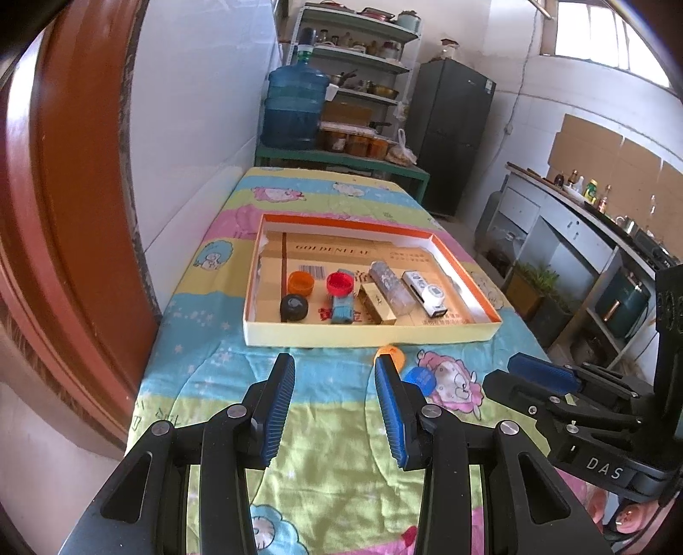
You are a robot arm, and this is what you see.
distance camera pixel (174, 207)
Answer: Around 25 cm
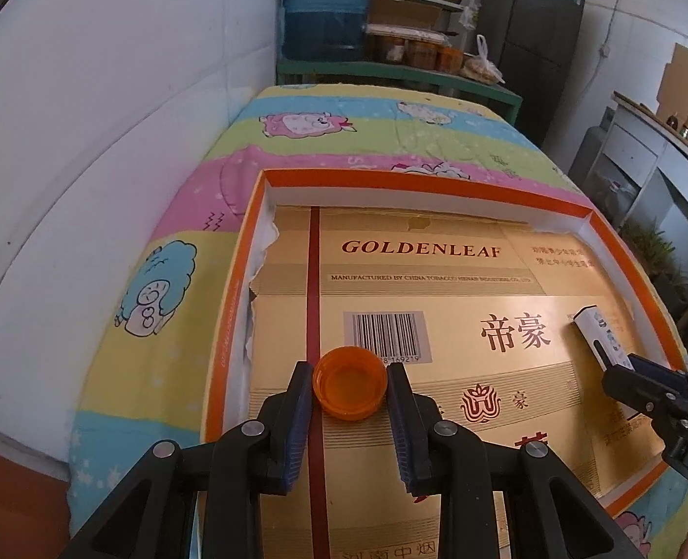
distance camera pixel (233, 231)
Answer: Around 19 cm
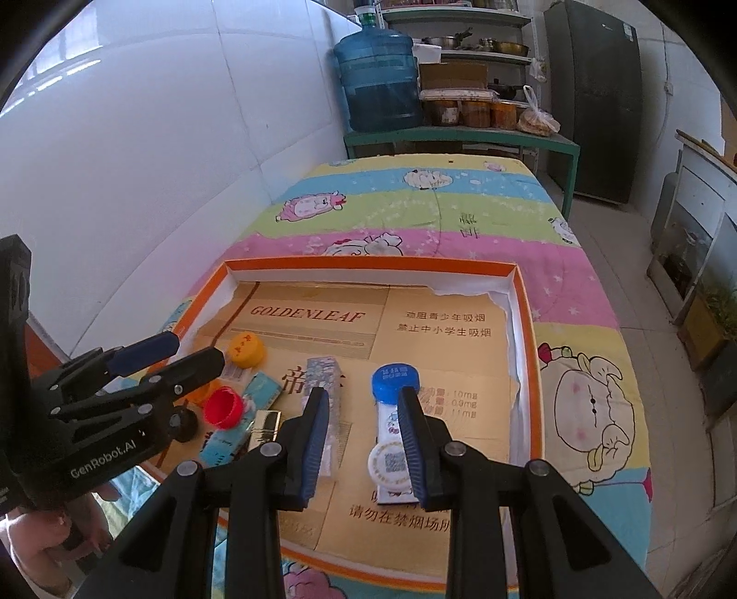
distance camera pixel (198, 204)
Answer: Around 33 cm
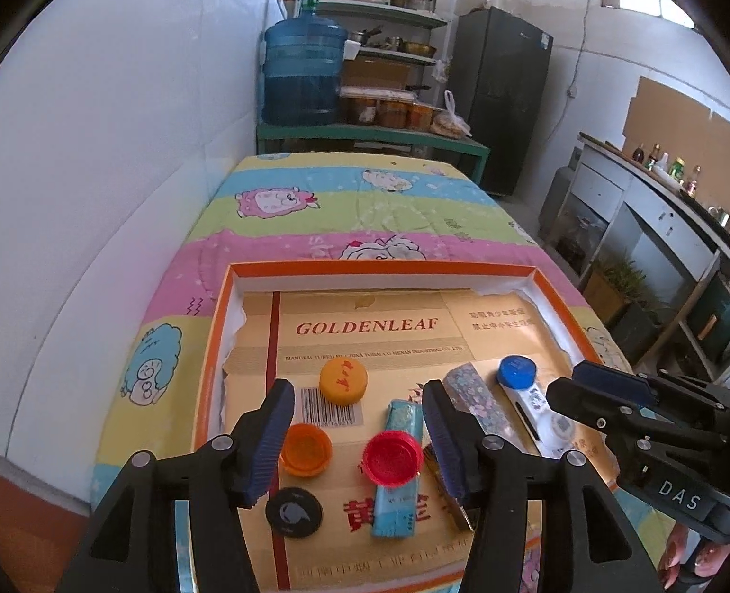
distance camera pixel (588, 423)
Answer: Around 10 cm
